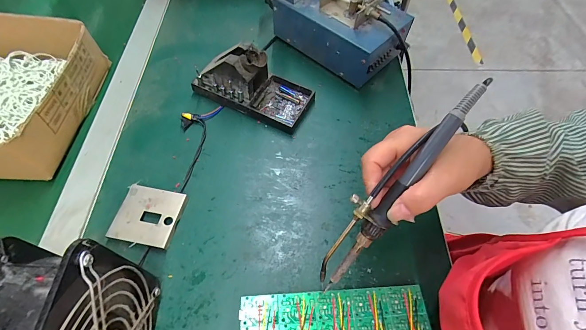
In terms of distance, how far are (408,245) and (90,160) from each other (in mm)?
395

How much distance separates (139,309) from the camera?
25.8 cm

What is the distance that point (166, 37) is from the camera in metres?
0.515

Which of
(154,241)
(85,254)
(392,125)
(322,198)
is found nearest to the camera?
(85,254)

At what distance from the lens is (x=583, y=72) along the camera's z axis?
166.6cm

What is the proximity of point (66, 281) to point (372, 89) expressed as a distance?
1.384ft

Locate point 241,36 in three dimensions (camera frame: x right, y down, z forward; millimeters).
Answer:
(-91, -228, 541)

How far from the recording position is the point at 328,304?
0.958ft

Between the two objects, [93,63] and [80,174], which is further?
[93,63]

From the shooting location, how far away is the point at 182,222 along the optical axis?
342mm

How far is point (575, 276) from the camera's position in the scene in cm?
21.5

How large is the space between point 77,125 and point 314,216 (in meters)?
0.343

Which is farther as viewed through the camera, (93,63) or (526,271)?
(93,63)

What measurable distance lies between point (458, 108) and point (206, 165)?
0.928ft

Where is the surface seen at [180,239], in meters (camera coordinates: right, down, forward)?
(-0.123, 0.081, 0.332)

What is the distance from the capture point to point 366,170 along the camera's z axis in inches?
10.18

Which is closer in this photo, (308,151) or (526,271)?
(526,271)

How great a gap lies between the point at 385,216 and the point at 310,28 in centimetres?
32.4

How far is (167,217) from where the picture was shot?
1.107 ft

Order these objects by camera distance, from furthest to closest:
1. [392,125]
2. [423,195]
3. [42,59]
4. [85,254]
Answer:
[42,59] → [392,125] → [423,195] → [85,254]

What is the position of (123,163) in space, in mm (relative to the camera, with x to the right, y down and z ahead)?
(-214, -2, 383)

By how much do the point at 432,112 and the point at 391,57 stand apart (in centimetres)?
113.9

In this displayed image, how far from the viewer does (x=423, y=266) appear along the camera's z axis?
0.325 m
